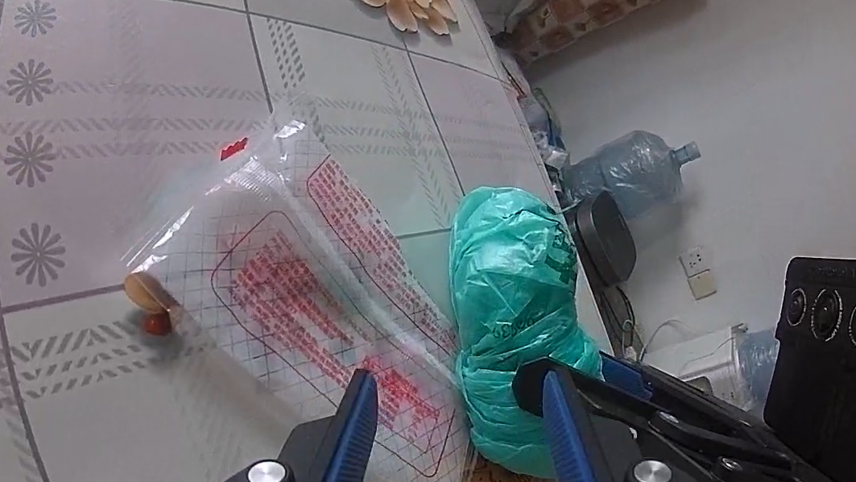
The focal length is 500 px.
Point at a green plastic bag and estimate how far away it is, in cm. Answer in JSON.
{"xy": [512, 262], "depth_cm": 16.2}
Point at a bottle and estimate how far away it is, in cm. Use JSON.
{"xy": [633, 168], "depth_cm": 148.7}
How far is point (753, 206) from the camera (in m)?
1.53
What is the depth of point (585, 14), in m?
1.49
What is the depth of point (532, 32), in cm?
159.6
